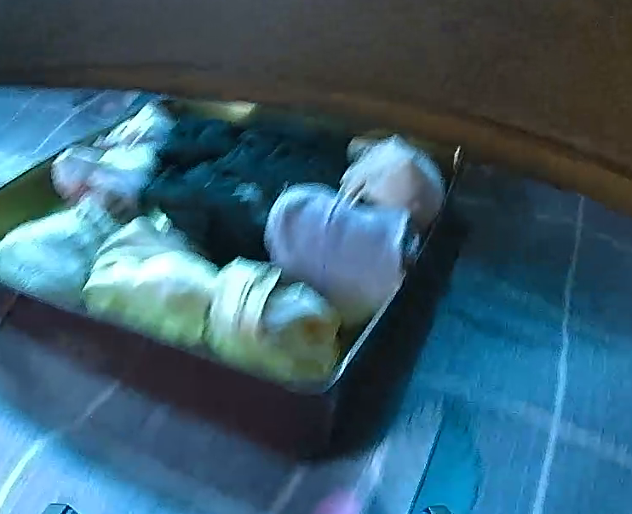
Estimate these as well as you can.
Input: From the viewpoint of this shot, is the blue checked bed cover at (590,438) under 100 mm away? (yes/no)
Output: No
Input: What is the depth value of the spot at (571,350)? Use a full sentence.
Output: The spot at (571,350) appears at a camera distance of 276 mm.
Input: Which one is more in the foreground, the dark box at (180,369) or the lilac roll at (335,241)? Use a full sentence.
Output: Comparing the dark box at (180,369) and the lilac roll at (335,241), the smaller distance from the camera belongs to the dark box.
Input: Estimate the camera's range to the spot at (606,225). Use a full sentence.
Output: From the lens, the spot at (606,225) is about 391 mm away.
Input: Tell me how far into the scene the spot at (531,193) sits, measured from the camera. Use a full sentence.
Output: The photo places the spot at (531,193) at a depth of 426 mm.
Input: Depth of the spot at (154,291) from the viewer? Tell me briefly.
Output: The depth at the spot at (154,291) is 245 mm.
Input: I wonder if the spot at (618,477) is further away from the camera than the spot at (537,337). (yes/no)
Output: No
